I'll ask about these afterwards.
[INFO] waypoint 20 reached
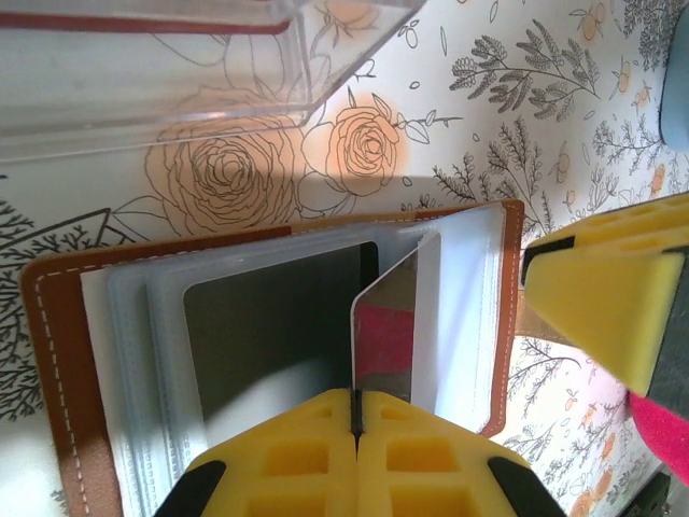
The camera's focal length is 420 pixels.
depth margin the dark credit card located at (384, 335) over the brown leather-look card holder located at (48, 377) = 0.024 m
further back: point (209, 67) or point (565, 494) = point (565, 494)
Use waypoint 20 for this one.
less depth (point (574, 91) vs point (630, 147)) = point (574, 91)
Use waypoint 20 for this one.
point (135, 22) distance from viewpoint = 0.082 m
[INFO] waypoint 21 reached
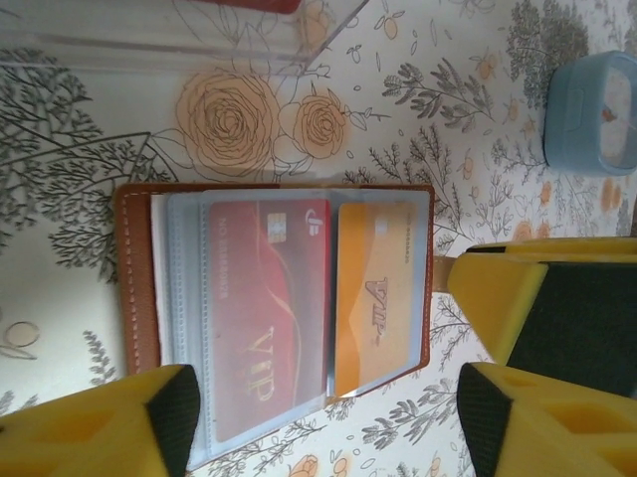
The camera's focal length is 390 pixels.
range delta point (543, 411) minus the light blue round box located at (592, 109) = -0.211 m
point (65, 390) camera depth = 0.115 m
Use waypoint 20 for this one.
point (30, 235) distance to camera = 0.081 m
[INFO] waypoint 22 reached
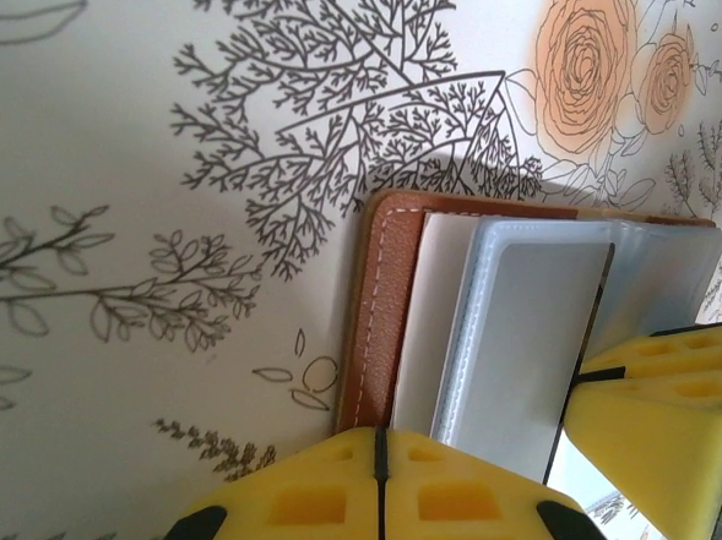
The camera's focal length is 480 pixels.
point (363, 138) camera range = 0.079 m
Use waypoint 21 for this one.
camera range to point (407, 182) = 0.206 m
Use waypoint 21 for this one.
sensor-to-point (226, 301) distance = 0.133 m
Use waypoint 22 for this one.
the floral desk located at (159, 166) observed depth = 0.062 m
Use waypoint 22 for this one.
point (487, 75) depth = 0.091 m
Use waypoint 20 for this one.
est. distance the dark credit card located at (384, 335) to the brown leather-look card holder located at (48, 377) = 0.074 m
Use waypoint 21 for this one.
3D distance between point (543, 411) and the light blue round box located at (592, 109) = 0.290 m
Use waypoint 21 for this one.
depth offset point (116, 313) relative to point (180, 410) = 0.038 m
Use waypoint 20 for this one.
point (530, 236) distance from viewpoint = 0.191 m
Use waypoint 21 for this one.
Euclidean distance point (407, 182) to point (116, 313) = 0.149 m
